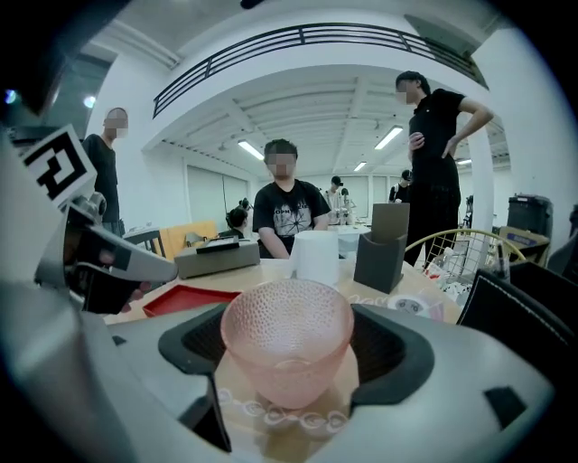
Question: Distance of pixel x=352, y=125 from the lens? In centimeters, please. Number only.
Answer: 230.4

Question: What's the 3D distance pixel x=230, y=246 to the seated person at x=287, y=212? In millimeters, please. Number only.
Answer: 522

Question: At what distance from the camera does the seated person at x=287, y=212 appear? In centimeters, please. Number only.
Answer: 80.9

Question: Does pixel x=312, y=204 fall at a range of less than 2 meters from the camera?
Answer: Yes.

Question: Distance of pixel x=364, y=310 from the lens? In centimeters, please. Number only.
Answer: 8.0

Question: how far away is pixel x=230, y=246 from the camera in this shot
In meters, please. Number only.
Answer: 0.331

